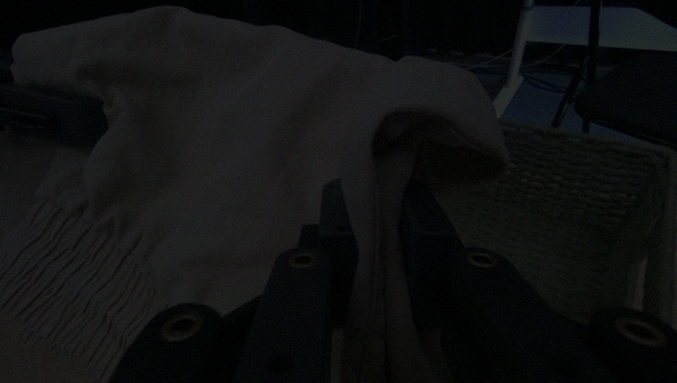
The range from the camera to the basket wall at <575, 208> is 13.6 inches.
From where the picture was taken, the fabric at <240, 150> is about 5.2 inches away.
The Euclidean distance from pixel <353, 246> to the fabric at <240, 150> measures 2.9 inches.
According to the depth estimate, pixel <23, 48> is 6.4 inches from the camera.
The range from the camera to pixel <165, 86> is 6.7 inches.
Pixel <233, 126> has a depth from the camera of 5.7 inches.
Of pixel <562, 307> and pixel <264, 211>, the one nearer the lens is pixel <264, 211>.
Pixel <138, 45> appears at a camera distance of 6.4 inches.
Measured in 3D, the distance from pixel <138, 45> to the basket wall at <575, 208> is 15.4 inches.
